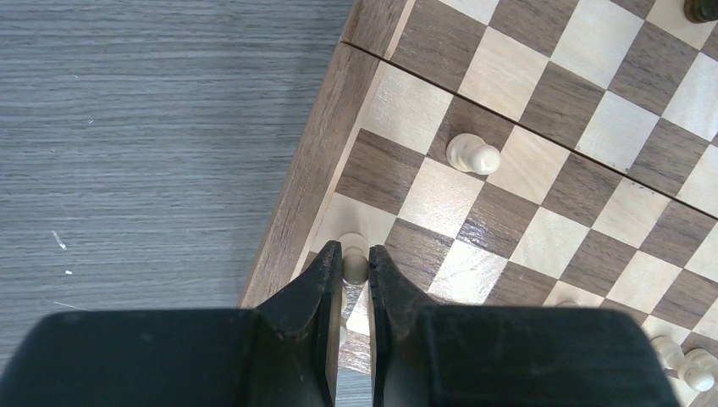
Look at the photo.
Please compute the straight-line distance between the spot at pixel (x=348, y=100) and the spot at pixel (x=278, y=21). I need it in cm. 5.1
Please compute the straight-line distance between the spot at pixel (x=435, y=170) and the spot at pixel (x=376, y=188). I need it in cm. 2.7
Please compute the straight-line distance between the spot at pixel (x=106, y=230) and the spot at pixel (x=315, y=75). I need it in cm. 12.9
